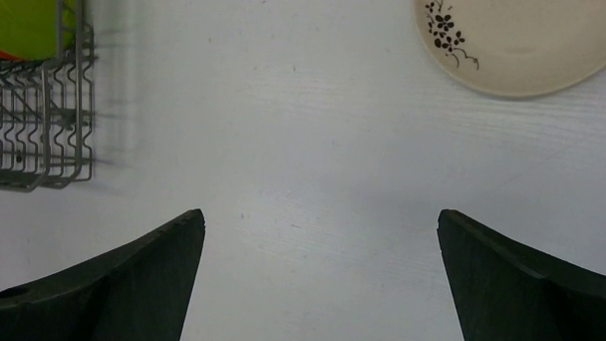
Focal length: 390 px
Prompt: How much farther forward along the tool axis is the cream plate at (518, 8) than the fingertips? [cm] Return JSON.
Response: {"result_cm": 18.0}

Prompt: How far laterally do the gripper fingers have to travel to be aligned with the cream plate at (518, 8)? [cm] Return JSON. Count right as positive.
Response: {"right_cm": 14.1}

